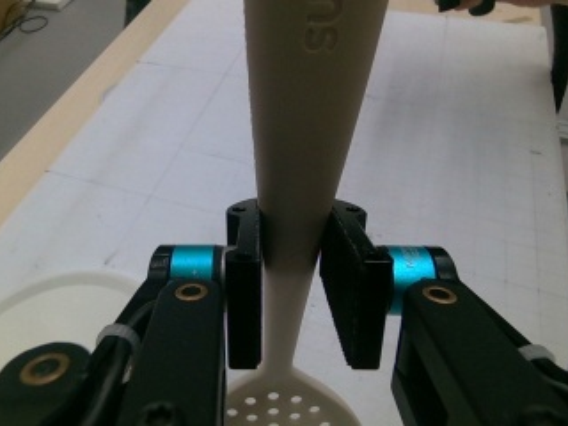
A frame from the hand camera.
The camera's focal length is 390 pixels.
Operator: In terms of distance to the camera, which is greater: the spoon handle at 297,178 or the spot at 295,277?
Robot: The spot at 295,277
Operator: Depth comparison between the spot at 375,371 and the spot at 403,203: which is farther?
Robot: The spot at 403,203
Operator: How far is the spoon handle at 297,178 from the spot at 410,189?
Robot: 32 centimeters
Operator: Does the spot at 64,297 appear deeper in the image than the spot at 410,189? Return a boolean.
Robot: False
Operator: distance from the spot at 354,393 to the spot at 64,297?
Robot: 24 centimeters
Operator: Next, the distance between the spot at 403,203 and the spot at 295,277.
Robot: 28 centimeters
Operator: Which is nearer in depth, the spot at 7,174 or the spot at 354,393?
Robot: The spot at 354,393
